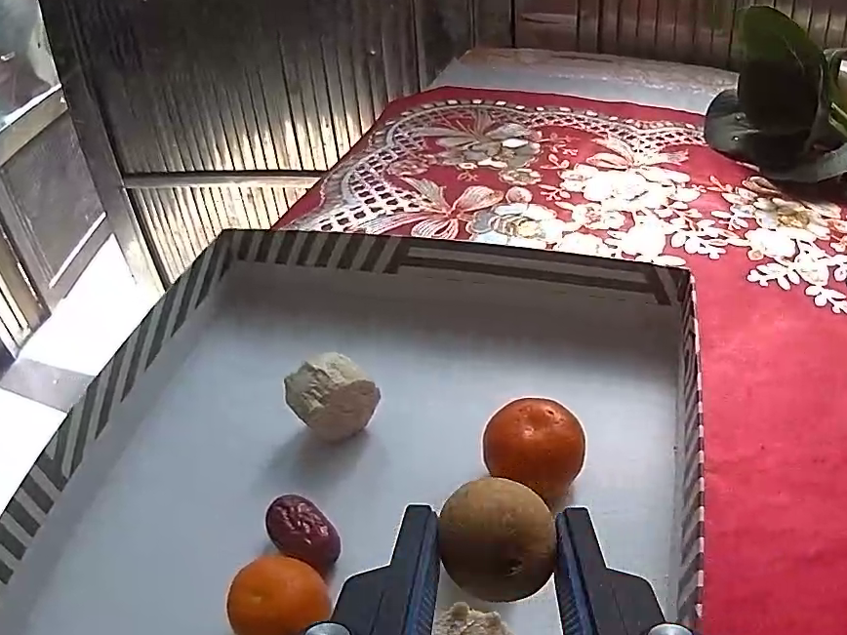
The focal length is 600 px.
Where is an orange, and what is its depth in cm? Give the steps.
Location: (533, 438)
Endpoints: (489, 418), (581, 471)
Span in pixels = sqrt((581 - 489)^2 + (471 - 418)^2) = 106 px
Real span: about 3.4 cm
Distance = focal length * real span / span in pixels = 600 * 3.4 / 106 = 19.2 cm
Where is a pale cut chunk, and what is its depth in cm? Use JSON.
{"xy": [333, 397], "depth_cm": 20.5}
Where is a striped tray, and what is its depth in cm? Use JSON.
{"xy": [52, 451], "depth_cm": 17.8}
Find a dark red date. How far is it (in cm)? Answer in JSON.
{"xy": [303, 531], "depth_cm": 17.8}
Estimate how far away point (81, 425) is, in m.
0.19
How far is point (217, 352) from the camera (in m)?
0.26
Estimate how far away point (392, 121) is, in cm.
44.5
